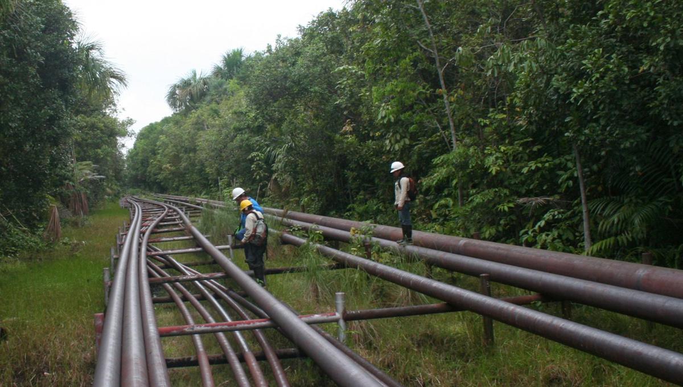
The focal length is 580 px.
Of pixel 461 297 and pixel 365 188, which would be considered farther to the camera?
pixel 365 188

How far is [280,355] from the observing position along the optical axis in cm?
500

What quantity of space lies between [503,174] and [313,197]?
25.5 feet

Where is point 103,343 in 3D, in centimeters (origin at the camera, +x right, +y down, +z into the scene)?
(-162, 102, 397)

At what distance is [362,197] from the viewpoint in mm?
14992

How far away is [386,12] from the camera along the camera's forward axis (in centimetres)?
1079

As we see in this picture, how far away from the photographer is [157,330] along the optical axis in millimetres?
4469

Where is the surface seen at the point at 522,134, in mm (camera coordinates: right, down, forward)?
(2963, -966, 9570)

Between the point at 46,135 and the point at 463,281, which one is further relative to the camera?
the point at 46,135

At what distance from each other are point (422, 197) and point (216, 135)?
1987 cm

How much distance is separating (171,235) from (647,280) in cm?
1430

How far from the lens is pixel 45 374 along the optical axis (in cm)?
547

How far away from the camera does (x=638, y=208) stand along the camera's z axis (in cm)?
701

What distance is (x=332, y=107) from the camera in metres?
15.6

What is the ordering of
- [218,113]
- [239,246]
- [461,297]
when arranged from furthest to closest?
[218,113] > [239,246] > [461,297]

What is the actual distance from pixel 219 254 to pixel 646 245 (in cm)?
546

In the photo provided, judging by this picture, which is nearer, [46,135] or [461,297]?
[461,297]

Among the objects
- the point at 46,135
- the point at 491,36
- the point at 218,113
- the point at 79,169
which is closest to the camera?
the point at 491,36

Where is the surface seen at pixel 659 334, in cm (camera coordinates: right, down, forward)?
(287, 127, 526)

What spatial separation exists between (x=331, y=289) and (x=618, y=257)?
12.1 ft

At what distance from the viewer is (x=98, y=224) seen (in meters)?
23.3

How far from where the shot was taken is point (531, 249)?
5.98 meters

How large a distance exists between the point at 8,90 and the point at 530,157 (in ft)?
33.0
